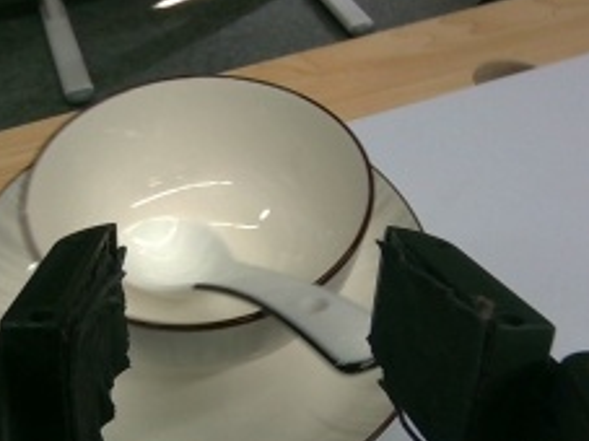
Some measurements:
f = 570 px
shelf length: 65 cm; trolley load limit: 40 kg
farther from camera: the spoon at x=271, y=297 or the saucer at x=216, y=418? Answer: The saucer.
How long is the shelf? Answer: The shelf is 65 cm long.
Checking: how far is the bowl at x=198, y=185 from my camera right now, in inches? A rough figure will do. Spell it out. Answer: Nine inches.
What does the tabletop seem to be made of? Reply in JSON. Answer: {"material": "wood"}
How far does the spot at x=227, y=19 lie from the point of view of this shot, in inches? A rough figure will do. Spell it out. Answer: Sixty-two inches.
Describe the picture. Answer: A gripper's two dark jaws are in front of a dark-rimmed, cream-colored bowl on a plate, with a white spoon resting in the bowl.
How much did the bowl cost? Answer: Can't tell from the photo.
